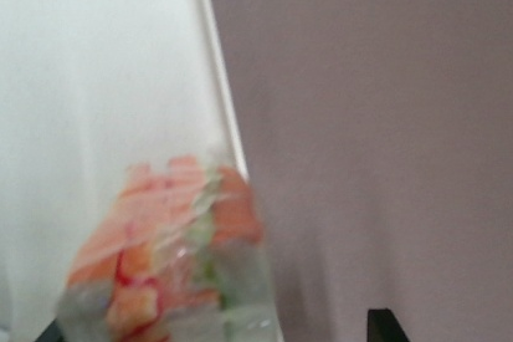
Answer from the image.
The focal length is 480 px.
Q: At what distance from the camera does the sandwich at pixel (184, 300) appear? (in cm)
A: 12.8
Q: Relative to the gripper, how far over to the left or right is the sandwich at pixel (184, 300)? (in cm)
A: left: 1.1
